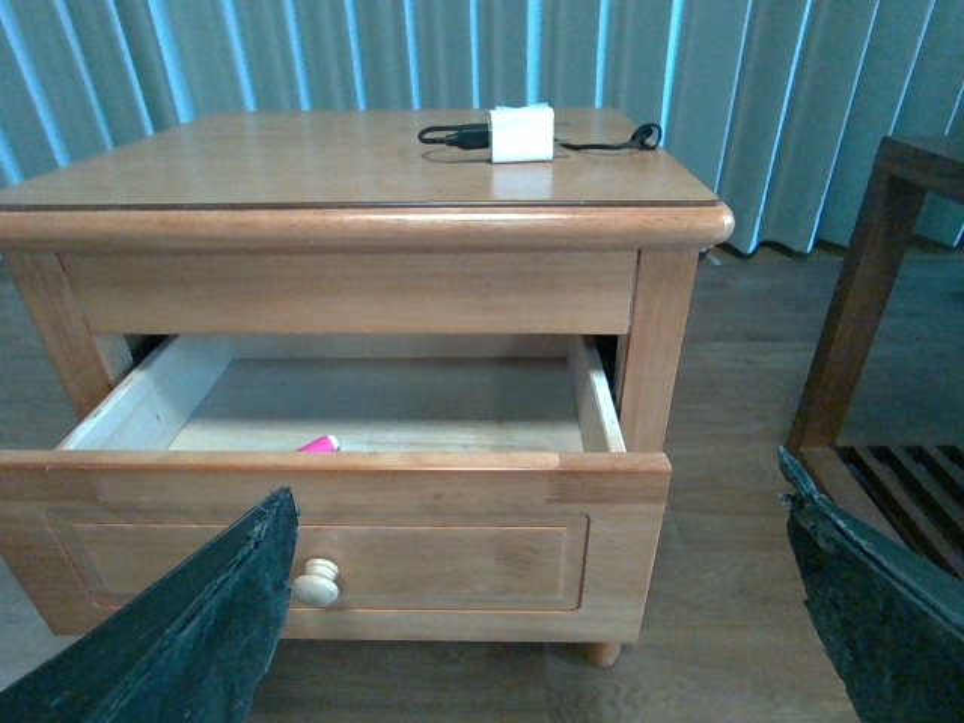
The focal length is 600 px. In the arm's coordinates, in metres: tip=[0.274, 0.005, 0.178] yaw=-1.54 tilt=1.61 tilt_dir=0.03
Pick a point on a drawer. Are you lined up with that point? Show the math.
Drawer: at (330, 520)
Going straight down, the gripper lands: below the image
Gap right in the image ≈ -0.096 m
Gap up in the image ≈ 0.169 m
Image right, in the arm's axes = (cos(yaw), sin(yaw)) = (cos(-1.54), sin(-1.54)) = (0.031, -1.000)
Image up, in the arm's axes = (-sin(yaw), cos(yaw)) = (1.000, 0.031)
Move = gap right * image right + gap up * image up = -0.096 * (0.031, -1.000) + 0.169 * (1.000, 0.031) = (0.166, 0.101) m
Target = tip + move = (0.274, 0.005) + (0.166, 0.101) = (0.440, 0.106) m
Length of the move = sqrt(0.166^2 + 0.101^2) = 0.194 m
Lined up (within 0.02 m)? 0.194 >= 0.02, so no
